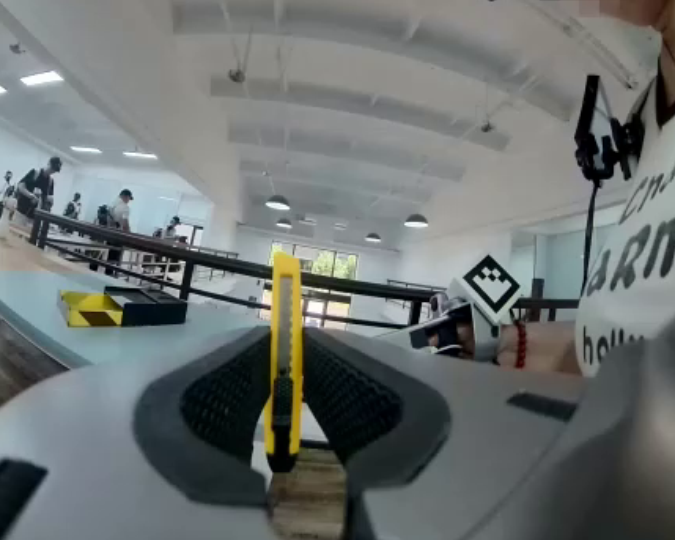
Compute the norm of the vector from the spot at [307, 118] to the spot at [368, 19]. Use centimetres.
213.1
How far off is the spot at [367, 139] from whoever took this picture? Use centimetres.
422.4
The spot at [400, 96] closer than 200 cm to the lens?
No.
